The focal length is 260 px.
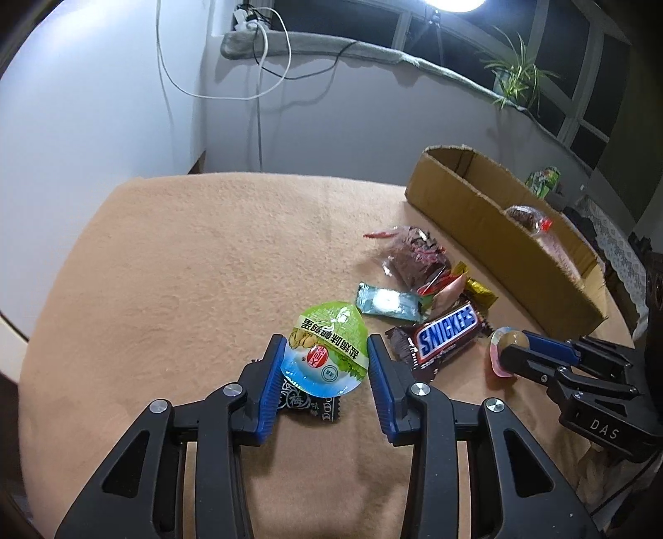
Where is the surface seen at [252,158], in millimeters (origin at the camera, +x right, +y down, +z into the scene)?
(-203, -318, 620)

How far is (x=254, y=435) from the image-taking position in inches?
2.51

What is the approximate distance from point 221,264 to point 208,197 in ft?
0.296

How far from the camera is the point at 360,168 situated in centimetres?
67.8

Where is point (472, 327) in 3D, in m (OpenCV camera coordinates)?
(0.098, 0.035, 0.149)

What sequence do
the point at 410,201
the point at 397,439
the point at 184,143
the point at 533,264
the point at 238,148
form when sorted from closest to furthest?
the point at 397,439, the point at 533,264, the point at 410,201, the point at 184,143, the point at 238,148

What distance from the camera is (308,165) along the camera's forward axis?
65.8 centimetres

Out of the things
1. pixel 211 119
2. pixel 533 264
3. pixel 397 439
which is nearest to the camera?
pixel 397 439

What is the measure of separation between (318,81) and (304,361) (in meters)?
0.626

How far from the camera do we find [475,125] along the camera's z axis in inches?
22.37

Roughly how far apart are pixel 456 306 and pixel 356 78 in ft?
1.934

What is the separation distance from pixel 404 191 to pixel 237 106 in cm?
49.5

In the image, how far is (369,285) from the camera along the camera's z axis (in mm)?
183

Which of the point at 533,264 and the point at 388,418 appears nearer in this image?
the point at 388,418

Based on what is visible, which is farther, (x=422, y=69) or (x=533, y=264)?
(x=422, y=69)

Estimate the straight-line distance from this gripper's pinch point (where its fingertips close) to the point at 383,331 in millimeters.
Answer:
46

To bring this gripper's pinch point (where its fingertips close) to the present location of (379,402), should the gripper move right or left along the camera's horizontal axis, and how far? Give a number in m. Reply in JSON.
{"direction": "right", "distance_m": 0.020}

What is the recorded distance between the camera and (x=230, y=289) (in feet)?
0.523

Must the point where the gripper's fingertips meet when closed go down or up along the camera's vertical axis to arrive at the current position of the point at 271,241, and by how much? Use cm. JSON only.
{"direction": "up", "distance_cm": 6.1}

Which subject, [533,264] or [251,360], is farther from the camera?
[533,264]

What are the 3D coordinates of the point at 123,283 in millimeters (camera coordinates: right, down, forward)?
(-149, 6, 143)

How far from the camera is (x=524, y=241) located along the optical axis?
0.555 feet

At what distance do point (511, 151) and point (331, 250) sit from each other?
0.865 meters

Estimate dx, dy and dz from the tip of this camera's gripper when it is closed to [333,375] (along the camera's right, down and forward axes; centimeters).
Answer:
(0.3, 0.8, -2.8)

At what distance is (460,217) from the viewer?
21.8 centimetres

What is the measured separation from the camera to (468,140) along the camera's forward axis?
23.99 inches

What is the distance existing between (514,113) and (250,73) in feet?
2.558
